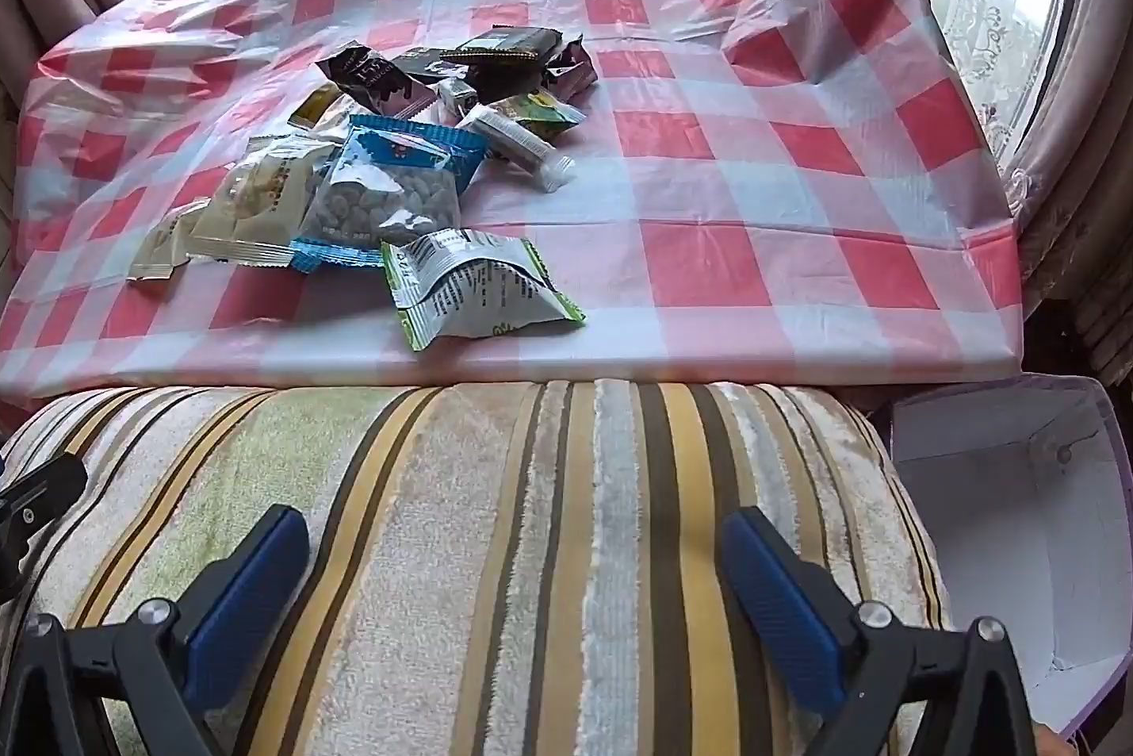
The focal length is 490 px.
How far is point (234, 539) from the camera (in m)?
0.109
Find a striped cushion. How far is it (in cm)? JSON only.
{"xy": [512, 690], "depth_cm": 7.8}
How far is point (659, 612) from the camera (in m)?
0.091
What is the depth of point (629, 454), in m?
0.125
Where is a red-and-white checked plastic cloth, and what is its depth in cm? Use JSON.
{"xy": [785, 196], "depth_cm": 23.4}
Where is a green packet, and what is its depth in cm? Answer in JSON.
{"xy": [455, 282], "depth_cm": 18.0}
